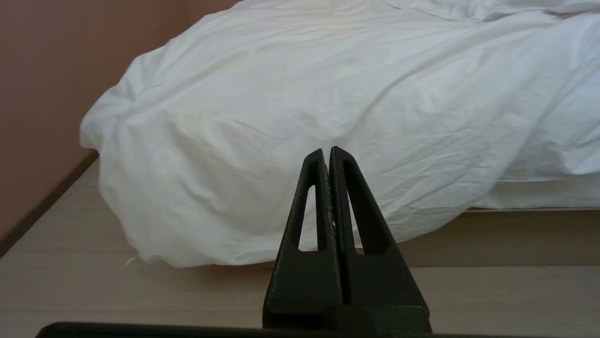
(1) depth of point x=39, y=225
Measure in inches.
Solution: Approx. 43 in.
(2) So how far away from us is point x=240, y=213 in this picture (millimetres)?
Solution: Approx. 556 mm.
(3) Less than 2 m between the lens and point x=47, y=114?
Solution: Yes.
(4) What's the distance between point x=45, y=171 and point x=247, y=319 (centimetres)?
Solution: Approx. 99 cm.
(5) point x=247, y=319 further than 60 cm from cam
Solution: Yes.
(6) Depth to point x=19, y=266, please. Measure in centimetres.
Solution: Approx. 96 cm.
